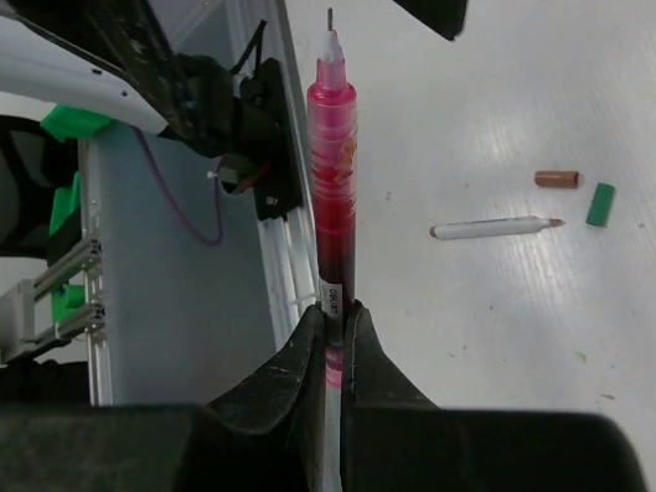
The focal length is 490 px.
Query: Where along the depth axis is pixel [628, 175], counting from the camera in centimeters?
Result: 33.8
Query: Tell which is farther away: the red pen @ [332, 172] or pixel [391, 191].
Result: pixel [391, 191]
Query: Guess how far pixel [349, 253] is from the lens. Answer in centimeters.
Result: 11.8
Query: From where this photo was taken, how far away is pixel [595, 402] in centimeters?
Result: 33.6
